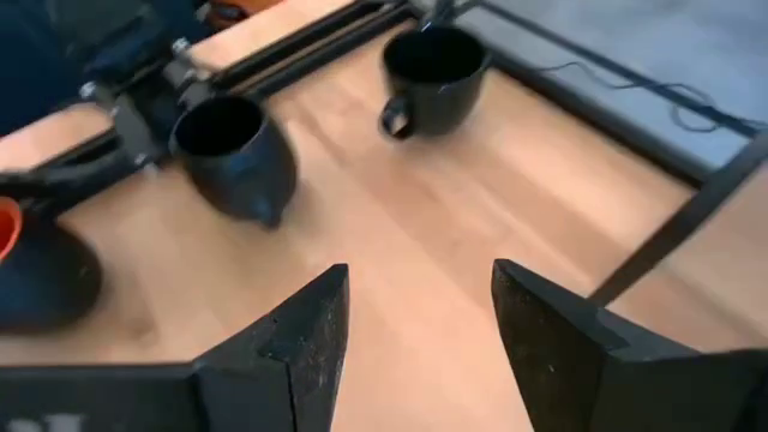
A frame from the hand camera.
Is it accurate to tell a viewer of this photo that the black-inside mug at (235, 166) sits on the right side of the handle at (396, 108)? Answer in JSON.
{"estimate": "no"}
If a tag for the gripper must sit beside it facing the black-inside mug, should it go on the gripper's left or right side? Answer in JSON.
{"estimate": "left"}
